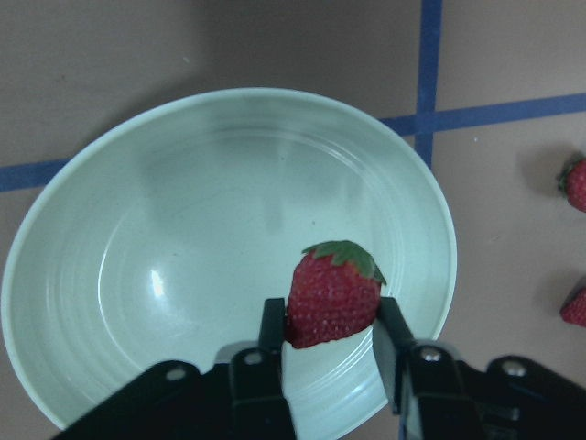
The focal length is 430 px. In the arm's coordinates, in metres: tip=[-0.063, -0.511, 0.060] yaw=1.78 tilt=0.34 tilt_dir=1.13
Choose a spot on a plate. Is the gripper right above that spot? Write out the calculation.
Plate: at (149, 256)
Spot straight below the gripper: (295, 255)
Offset right in the image ≈ -0.066 m
Offset up in the image ≈ 0.011 m
Image right, in the arm's axes = (cos(yaw), sin(yaw)) = (cos(1.78), sin(1.78)) = (-0.208, 0.978)
Image up, in the arm's axes = (-sin(yaw), cos(yaw)) = (-0.978, -0.208)
Move = offset right * image right + offset up * image up = -0.066 * (-0.208, 0.978) + 0.011 * (-0.978, -0.208) = (0.003, -0.067) m
Goal = tip + move = (-0.063, -0.511) + (0.003, -0.067) = (-0.060, -0.578) m
Length of the move = sqrt(0.003^2 + (-0.067)^2) = 0.067 m
Lined up (within 0.02 m)? 0.067 >= 0.02, so no
